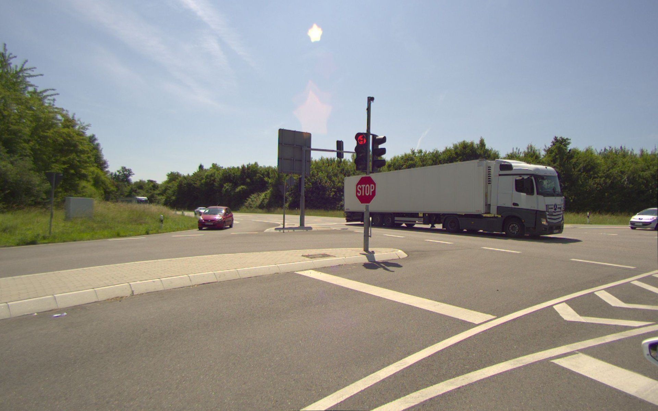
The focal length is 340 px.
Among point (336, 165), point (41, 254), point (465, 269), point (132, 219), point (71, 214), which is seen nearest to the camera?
point (465, 269)

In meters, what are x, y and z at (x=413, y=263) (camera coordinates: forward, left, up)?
(8.74, -2.13, -1.39)

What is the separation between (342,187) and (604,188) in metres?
38.7

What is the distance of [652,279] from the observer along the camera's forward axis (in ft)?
23.5

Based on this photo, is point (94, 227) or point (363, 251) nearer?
point (363, 251)

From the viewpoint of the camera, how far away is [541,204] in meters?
16.7

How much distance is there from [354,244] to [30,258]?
9.78 metres

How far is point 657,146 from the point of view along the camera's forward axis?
51247 mm

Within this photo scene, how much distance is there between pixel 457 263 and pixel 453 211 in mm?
11743

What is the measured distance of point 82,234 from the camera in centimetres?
1524

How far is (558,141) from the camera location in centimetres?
5082

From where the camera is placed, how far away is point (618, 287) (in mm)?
6413

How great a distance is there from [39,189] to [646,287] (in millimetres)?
26366

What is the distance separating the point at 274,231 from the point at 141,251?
829cm

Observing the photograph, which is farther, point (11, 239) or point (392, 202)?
point (392, 202)

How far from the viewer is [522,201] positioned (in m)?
16.6

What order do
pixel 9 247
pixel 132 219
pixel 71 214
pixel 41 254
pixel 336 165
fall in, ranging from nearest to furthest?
pixel 41 254 → pixel 9 247 → pixel 71 214 → pixel 132 219 → pixel 336 165

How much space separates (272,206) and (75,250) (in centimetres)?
5796

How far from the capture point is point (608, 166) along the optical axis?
46663mm

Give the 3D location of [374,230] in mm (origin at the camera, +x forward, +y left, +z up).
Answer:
(19154, -2446, -1245)

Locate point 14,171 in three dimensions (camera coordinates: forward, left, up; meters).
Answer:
(18.20, 17.10, 1.89)

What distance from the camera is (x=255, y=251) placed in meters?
9.40
